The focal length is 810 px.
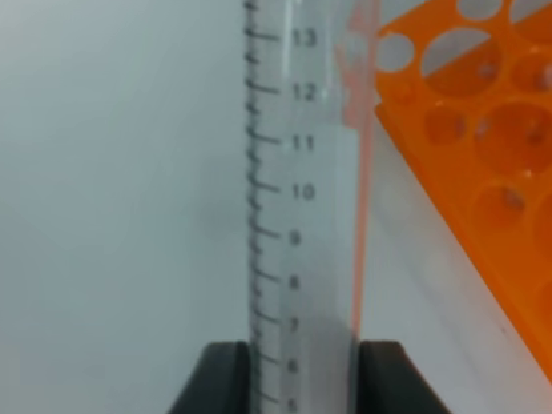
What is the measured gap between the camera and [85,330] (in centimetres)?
36.2

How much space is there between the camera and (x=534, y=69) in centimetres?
31.7

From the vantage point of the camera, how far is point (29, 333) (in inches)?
14.56

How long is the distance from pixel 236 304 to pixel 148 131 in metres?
0.098

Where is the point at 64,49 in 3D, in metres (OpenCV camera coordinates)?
(-0.108, -0.080, 0.415)

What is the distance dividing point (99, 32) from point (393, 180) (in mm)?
175

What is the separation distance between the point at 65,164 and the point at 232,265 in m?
0.105

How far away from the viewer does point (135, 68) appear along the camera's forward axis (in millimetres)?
398

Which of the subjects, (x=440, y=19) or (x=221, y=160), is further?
(x=221, y=160)

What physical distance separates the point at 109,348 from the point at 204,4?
0.170 metres

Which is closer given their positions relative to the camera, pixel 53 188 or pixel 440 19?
pixel 440 19

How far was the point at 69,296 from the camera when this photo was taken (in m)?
0.370

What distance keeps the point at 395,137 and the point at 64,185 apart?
0.531ft

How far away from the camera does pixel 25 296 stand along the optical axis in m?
0.377

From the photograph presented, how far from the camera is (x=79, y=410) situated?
35.1cm

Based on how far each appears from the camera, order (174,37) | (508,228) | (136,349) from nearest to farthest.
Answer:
(508,228) < (136,349) < (174,37)

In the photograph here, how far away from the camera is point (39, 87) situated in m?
0.413

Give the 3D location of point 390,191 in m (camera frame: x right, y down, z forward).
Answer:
(0.048, -0.007, 0.337)

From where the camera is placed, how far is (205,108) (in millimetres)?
379

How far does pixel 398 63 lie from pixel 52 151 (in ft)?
0.573

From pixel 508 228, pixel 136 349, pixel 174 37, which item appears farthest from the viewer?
pixel 174 37

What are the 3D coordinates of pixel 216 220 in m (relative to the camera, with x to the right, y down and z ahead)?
(-0.027, 0.006, 0.359)

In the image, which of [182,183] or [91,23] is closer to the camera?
[182,183]
